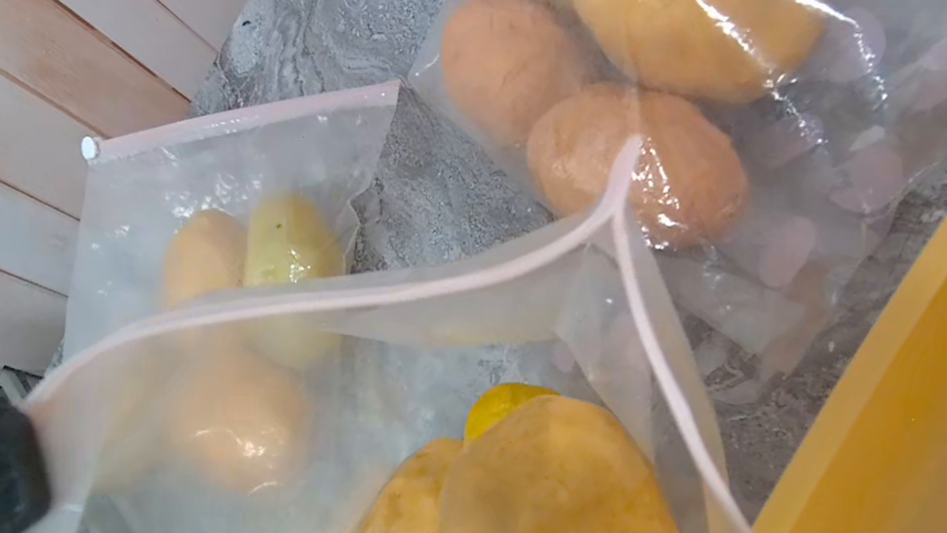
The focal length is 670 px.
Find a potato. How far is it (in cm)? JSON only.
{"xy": [692, 180], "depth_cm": 24.4}
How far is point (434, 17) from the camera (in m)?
0.42
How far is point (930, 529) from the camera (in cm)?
20.8
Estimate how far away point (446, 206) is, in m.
0.37
